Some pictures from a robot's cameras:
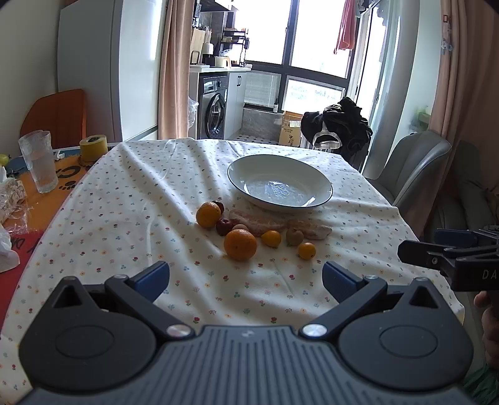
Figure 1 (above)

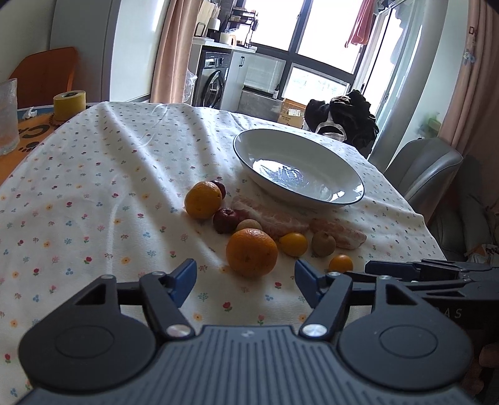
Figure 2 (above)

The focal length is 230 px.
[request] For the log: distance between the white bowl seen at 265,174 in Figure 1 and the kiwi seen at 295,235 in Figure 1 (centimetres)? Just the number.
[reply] 20.0
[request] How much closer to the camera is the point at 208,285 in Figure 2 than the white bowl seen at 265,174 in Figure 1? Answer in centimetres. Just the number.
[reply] 31.8
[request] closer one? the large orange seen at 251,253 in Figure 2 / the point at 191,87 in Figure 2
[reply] large orange seen at 251,253 in Figure 2
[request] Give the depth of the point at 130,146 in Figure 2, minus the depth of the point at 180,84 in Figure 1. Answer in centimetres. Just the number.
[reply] -93.3
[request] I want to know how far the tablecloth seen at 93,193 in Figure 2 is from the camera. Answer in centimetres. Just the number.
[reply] 22.0
